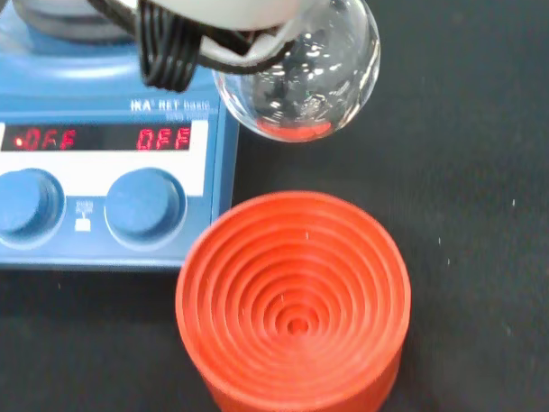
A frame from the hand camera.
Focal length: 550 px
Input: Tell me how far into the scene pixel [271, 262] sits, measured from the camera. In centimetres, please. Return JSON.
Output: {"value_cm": 24.5}
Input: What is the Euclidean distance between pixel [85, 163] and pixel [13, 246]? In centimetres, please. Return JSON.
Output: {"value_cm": 5.3}
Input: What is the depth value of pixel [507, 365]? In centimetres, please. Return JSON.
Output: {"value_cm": 25.3}
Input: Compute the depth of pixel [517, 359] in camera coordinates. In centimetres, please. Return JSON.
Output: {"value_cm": 25.5}
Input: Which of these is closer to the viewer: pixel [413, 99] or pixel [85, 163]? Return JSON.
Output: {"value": "pixel [85, 163]"}
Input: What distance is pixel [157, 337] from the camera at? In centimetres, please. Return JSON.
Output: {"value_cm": 27.7}
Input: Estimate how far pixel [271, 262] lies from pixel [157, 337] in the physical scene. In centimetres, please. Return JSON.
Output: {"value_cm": 7.7}
